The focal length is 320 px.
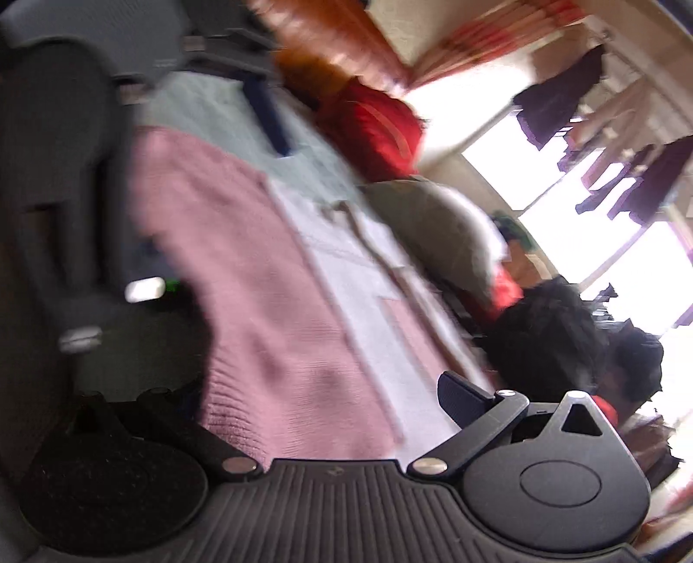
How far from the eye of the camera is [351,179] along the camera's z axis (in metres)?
0.79

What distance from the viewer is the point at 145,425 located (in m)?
0.07

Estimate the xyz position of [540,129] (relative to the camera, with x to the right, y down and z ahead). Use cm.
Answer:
(131.1, -107.7, 154.5)

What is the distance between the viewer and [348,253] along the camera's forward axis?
361mm

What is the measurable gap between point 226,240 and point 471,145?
2937mm

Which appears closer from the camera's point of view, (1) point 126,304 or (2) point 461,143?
(1) point 126,304

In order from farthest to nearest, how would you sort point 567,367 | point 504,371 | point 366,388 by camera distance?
point 504,371 → point 567,367 → point 366,388

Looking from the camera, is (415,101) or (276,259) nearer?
(276,259)

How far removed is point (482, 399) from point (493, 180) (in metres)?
2.85

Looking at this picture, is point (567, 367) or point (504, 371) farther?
point (504, 371)

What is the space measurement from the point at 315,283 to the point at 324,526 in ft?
0.73

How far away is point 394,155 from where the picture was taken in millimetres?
1086

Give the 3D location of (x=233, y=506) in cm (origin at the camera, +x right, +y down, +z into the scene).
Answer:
(-1.7, 3.5, 4.4)

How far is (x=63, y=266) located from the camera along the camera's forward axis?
0.06 metres

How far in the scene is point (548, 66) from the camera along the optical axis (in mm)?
1204

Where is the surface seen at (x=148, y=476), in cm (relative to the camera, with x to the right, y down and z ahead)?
(-3.6, 3.4, 4.7)

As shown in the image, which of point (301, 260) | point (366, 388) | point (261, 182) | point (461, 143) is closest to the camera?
point (366, 388)

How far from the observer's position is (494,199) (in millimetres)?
2359

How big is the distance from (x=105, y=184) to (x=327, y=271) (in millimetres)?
225

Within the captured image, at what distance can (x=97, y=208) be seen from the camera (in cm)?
7.2

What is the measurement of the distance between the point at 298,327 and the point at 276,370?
0.04 m

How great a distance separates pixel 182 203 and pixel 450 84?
2.27 m

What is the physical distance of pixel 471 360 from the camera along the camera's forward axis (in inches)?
19.17
